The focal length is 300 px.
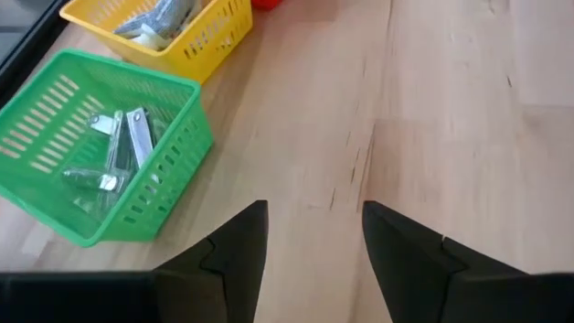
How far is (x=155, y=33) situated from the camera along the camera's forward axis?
25.9cm

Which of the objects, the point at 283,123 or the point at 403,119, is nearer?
the point at 403,119

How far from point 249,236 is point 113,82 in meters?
0.225

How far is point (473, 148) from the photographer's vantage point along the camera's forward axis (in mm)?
189

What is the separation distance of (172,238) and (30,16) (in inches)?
14.73

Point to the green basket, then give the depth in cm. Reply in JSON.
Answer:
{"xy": [96, 171], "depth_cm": 21.8}

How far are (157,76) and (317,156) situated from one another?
121 millimetres

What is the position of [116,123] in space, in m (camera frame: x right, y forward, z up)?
(-0.134, 0.232, 0.030)

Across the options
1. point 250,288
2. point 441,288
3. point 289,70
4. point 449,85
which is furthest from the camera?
point 289,70

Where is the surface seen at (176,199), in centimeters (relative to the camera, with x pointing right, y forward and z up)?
(-7.9, 21.4, -2.8)

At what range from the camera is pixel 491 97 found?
203mm

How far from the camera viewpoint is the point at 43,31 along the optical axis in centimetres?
35.3

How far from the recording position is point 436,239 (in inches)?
2.83

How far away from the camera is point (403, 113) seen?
21.2cm

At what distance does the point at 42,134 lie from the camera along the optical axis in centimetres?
24.1

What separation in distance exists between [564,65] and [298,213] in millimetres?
211

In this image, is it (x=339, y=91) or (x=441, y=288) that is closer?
(x=441, y=288)

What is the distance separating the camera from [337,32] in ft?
0.865
